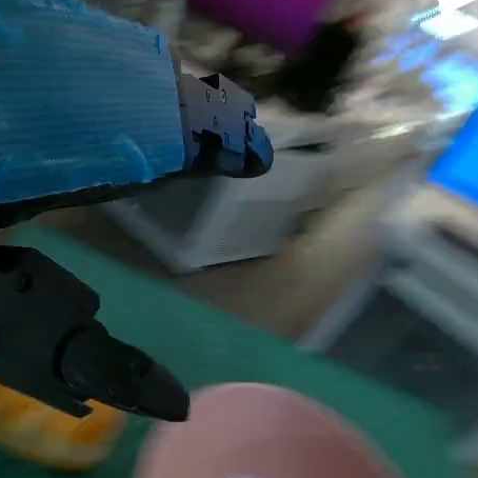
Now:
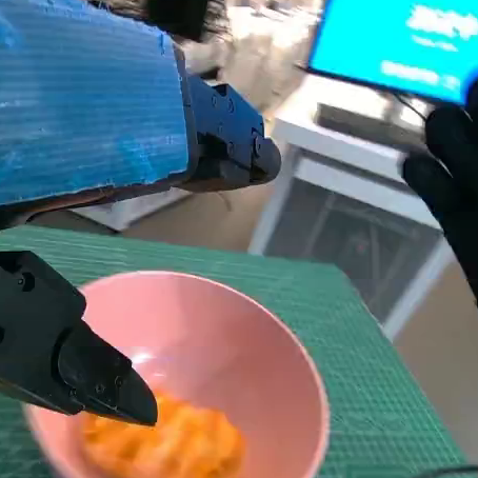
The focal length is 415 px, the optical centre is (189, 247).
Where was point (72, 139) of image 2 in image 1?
on the gripper
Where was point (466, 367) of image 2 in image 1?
out of view
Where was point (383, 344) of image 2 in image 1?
out of view
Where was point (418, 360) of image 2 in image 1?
out of view
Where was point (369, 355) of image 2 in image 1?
out of view
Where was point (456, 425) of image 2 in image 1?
out of view
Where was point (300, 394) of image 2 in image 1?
out of view
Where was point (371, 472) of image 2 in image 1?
out of view
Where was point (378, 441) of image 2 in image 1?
out of view
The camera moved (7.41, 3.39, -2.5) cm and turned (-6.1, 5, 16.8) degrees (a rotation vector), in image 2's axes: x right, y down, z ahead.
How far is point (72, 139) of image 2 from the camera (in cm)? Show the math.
In image 1: it moves with the camera, so can't triangulate
Depth by eye ~ 6.0 cm
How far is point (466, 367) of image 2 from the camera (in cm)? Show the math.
In image 1: out of view, so can't triangulate
Depth by eye ~ 151.4 cm
